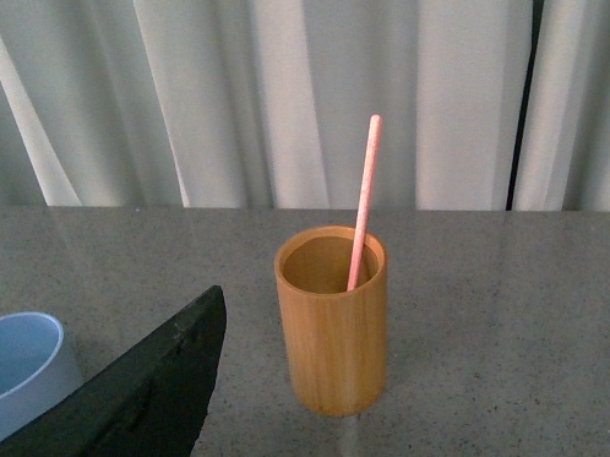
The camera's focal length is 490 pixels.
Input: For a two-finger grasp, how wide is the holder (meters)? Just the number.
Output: 0.075
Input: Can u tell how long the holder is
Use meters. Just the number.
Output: 0.145
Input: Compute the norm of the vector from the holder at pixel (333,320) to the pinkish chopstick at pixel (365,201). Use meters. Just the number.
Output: 0.092
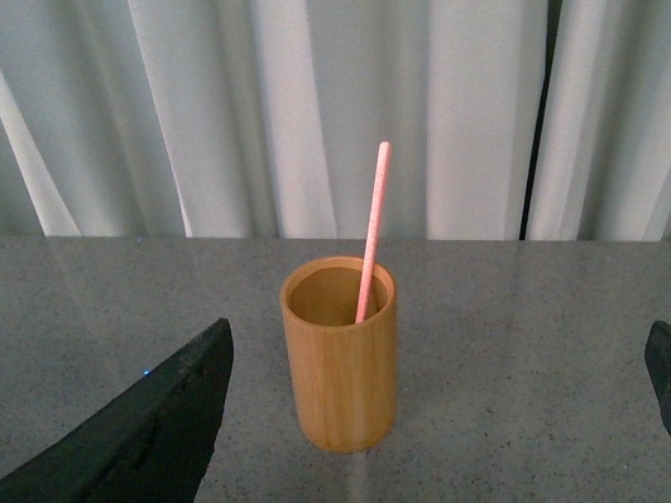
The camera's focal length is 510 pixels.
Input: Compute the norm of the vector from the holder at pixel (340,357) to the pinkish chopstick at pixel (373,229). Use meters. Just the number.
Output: 0.094
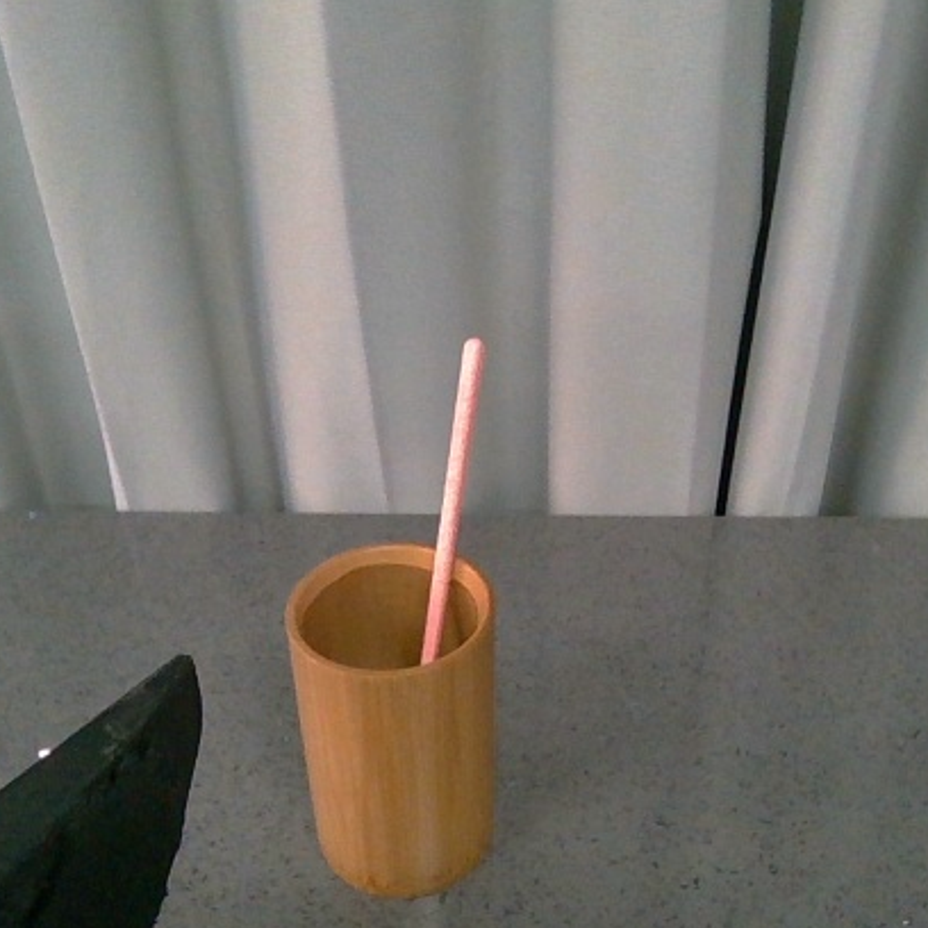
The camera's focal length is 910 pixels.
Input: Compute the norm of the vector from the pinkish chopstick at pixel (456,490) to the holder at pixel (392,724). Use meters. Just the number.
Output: 0.096
